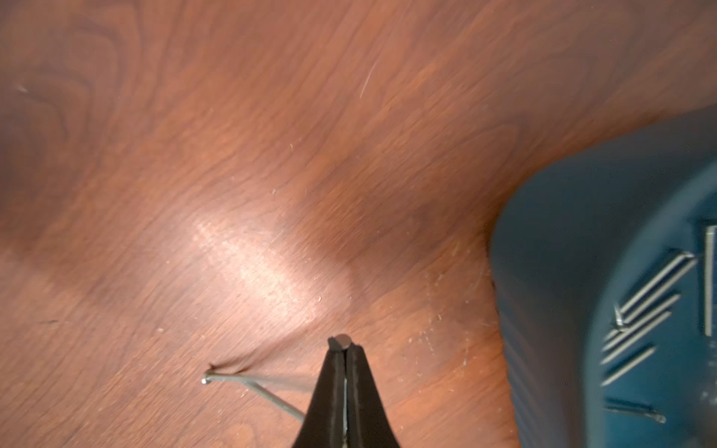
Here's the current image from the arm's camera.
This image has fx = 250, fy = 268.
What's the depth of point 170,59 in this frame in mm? Its depth is about 93 mm.
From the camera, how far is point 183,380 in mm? The depth is 142 mm.
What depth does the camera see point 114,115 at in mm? Its depth is about 97 mm.
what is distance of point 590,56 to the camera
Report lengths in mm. 108 mm, roughly.
